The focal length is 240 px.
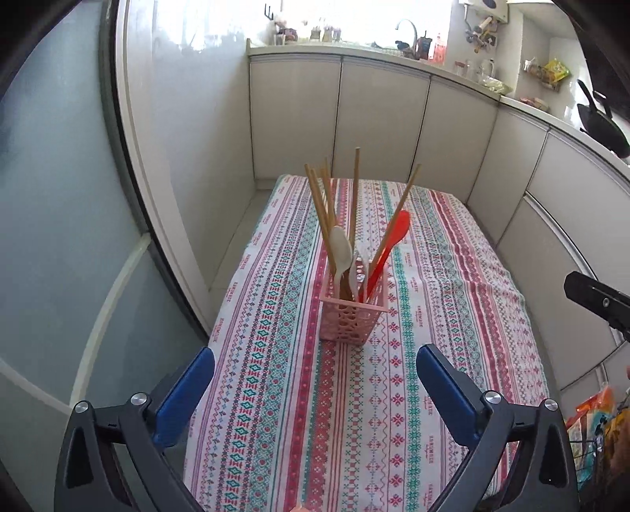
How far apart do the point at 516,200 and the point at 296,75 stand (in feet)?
3.630

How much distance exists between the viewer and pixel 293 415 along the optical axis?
26.5 centimetres

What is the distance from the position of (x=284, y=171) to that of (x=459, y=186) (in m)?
0.962

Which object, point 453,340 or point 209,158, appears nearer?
point 453,340

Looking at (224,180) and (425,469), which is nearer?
(425,469)

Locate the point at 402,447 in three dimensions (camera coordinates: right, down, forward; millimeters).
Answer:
(110, 218, 238)

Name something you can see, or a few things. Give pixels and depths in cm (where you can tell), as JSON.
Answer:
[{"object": "glass door", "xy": [59, 236]}, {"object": "cream spoon", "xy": [341, 251], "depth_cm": 28.0}, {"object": "patterned tablecloth", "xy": [433, 315], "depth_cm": 37.8}, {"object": "red spoon", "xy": [393, 242], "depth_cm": 29.5}, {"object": "pink perforated basket", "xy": [352, 318], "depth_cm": 29.3}]

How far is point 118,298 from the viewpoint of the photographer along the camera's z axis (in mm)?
218

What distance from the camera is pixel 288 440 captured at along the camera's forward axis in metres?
0.242

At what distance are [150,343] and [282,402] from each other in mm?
236

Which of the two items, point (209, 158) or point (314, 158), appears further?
point (314, 158)

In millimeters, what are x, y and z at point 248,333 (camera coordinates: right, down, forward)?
(-99, 83, 336)

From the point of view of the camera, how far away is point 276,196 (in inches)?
23.48

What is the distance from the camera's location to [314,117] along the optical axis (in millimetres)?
930

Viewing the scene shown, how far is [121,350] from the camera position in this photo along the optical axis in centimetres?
23.9

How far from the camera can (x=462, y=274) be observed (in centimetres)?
45.5

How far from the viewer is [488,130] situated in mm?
838

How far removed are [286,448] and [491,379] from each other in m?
0.332
